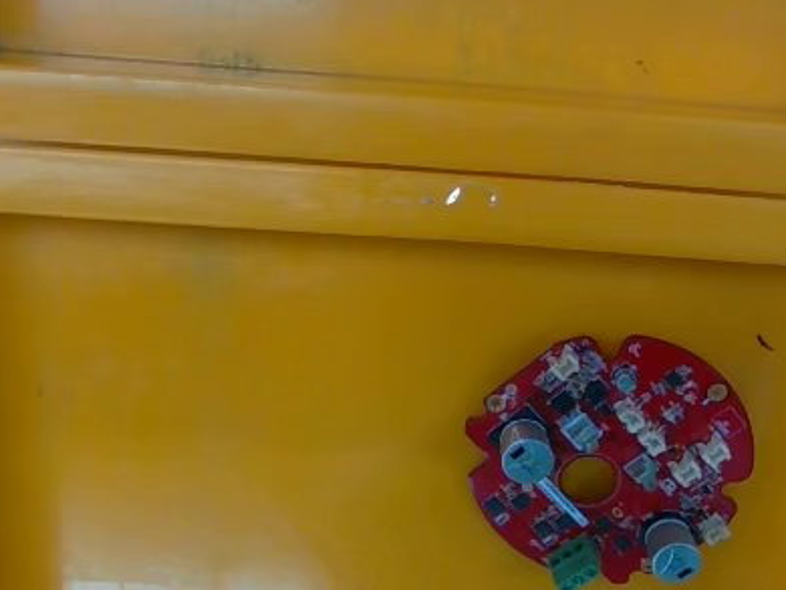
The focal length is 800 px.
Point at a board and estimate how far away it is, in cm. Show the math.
Position in the image: (611, 460)
Edges: (471, 474), (754, 448)
Size in the image = √((754 - 471)² + (474 - 448)²) = 284 px
True size ≈ 9.2 cm
Depth = focal length × true size / size in the image = 800 × 9.2 / 284 = 25.9 cm
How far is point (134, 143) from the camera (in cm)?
17.3
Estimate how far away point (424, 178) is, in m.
0.177
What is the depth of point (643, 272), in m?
0.251
